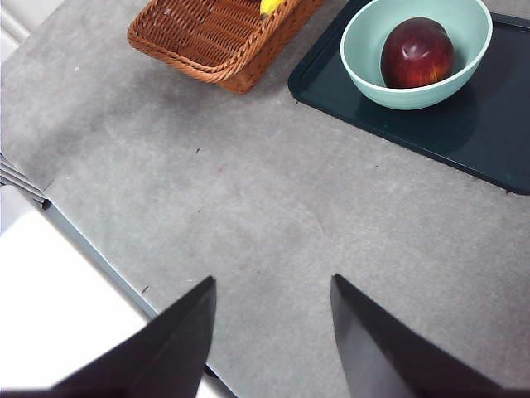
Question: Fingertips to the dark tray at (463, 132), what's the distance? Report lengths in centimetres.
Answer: around 27.3 cm

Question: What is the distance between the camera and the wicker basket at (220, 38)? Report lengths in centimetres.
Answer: around 47.7 cm

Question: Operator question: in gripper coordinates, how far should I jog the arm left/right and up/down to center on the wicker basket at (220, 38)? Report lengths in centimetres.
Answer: left by 6.5 cm; up by 8.9 cm

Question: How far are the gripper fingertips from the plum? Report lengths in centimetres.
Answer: around 26.1 cm

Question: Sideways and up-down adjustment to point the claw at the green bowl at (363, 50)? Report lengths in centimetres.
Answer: right by 8.8 cm; up by 7.3 cm

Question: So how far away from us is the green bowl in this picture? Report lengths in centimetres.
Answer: around 35.8 cm

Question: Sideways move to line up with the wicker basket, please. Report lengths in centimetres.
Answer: left by 6.5 cm

